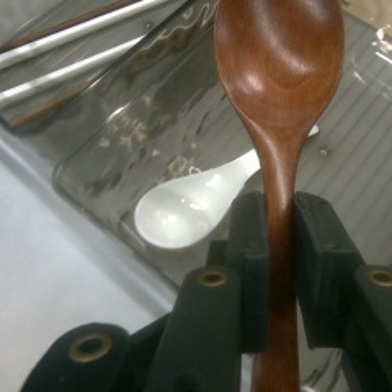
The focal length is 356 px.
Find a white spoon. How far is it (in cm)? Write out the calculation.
Position in the image: (186, 208)
Opposite edges: (190, 174), (210, 231)
Size in pixels = √((210 − 190)² + (231 − 174)²) = 60 px
Real size ≈ 3.8 cm
Depth = focal length × real size ÷ size in pixels = 356 × 3.8 ÷ 60 = 22.5 cm
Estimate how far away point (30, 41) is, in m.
0.266
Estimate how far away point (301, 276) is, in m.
0.083
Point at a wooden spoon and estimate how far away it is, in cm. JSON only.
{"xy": [281, 98], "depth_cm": 8.8}
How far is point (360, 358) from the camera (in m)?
0.065
